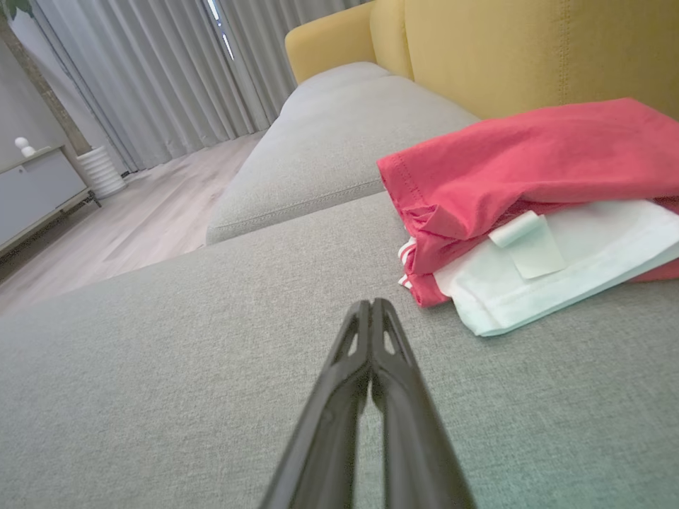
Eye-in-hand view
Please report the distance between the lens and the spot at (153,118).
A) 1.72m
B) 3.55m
B)
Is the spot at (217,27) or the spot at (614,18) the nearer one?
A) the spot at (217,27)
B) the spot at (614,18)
B)
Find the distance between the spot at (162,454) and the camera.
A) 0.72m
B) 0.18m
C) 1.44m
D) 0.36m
B)
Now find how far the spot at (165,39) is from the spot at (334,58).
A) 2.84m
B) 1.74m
B)
